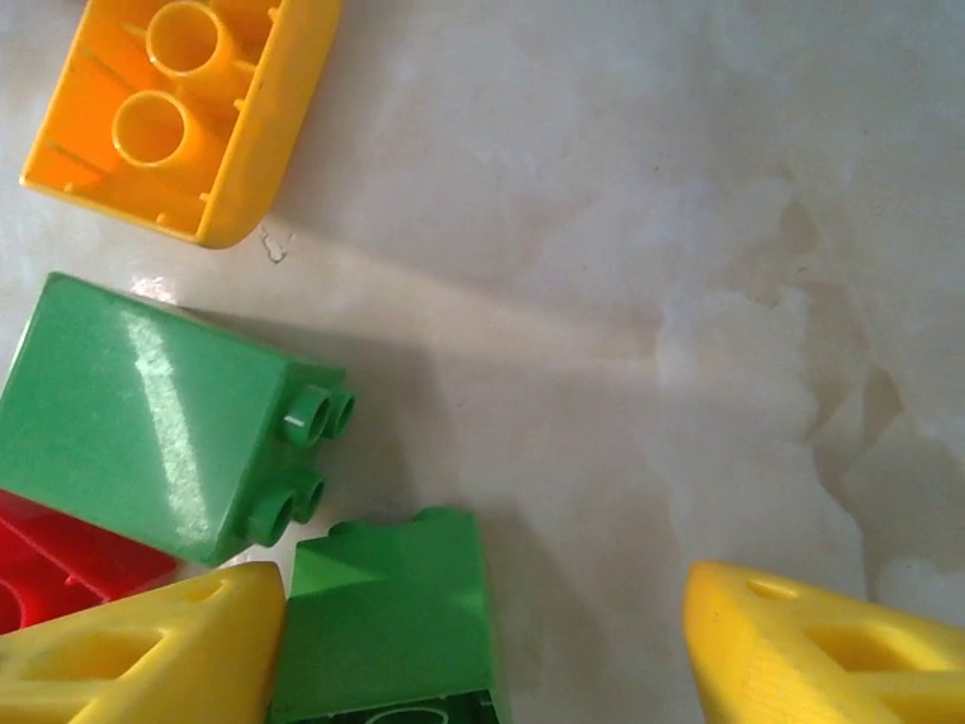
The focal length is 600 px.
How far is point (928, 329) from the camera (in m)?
0.113
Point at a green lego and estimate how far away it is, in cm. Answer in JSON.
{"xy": [156, 426], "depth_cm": 8.3}
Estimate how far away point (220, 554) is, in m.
0.083
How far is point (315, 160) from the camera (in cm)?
11.7
